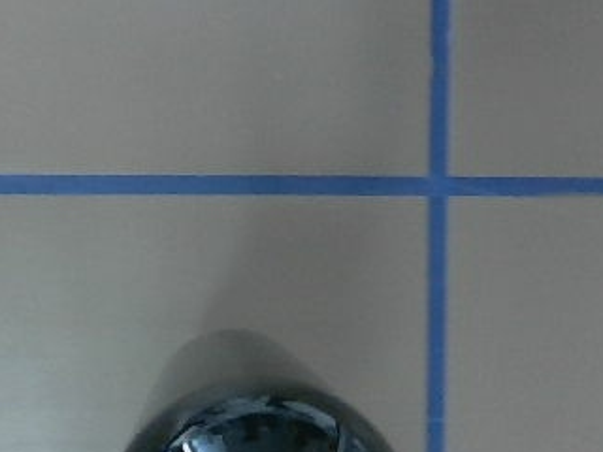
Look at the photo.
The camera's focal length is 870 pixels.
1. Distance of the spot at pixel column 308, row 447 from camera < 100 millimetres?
no
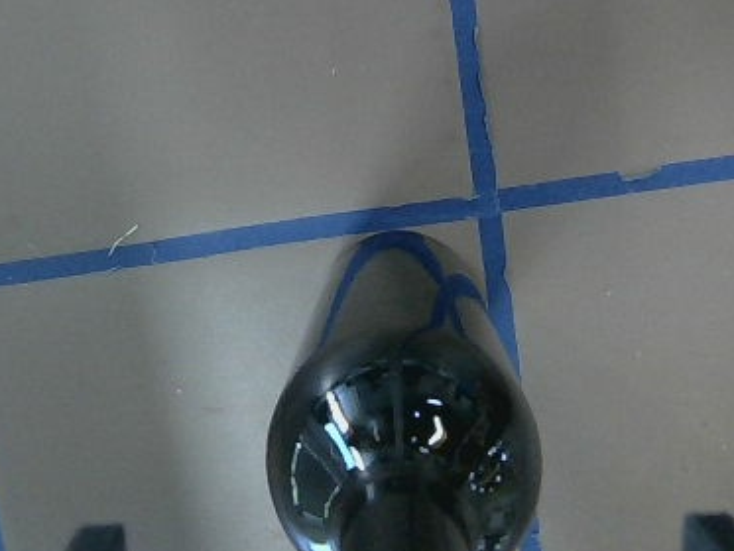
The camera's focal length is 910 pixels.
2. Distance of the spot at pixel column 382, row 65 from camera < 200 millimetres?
no
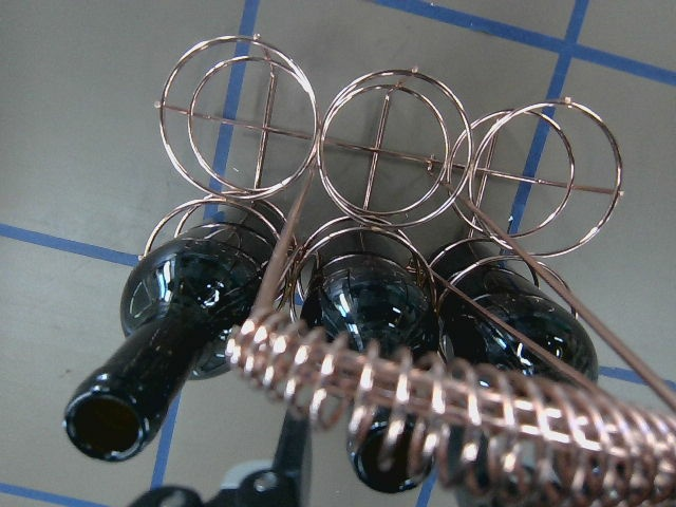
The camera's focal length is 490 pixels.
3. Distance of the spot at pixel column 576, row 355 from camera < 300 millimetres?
yes
